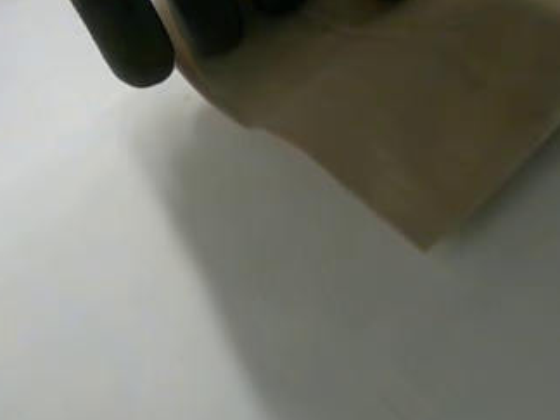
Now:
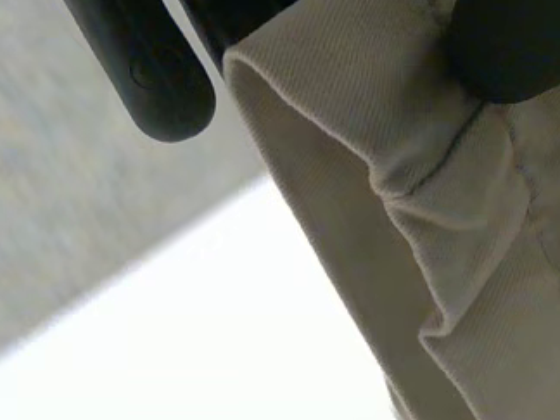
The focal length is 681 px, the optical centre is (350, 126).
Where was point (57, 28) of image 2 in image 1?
out of view
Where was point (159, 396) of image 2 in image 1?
out of view
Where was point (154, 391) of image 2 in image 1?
out of view
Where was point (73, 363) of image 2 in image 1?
out of view
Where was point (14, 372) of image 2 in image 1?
out of view
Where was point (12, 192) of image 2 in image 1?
out of view
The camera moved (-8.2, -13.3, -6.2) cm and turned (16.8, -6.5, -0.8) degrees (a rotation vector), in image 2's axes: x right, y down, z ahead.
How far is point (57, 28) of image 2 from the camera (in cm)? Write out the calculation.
Same point in image 1: out of view, so can't triangulate
Estimated depth ~ 69.2 cm
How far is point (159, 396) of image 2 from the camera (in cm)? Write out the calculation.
Same point in image 1: out of view, so can't triangulate
Estimated depth ~ 57.4 cm
